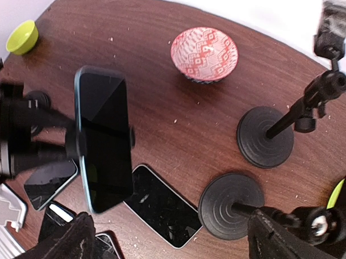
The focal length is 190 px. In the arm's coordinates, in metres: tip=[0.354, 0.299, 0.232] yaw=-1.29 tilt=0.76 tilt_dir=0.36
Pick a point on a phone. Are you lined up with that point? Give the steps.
Phone: pixel (103, 140)
Spot straight below the gripper: (180, 200)
Gap right in the picture ~ -0.071 m
Gap up in the picture ~ 0.065 m
Picture right, in the arm's axes = (cos(yaw), sin(yaw)) = (cos(-1.29), sin(-1.29)) = (0.277, -0.961)
Picture up, in the arm's axes = (-sin(yaw), cos(yaw)) = (0.961, 0.277)
Move = gap right * picture right + gap up * picture up = -0.071 * (0.277, -0.961) + 0.065 * (0.961, 0.277) = (0.043, 0.086) m
Target = tip + move = (0.354, 0.299) + (0.043, 0.086) = (0.397, 0.385) m
Length of the move = sqrt(0.043**2 + 0.086**2) = 0.096 m
Lined up (within 0.02 m)? 0.096 >= 0.02, so no
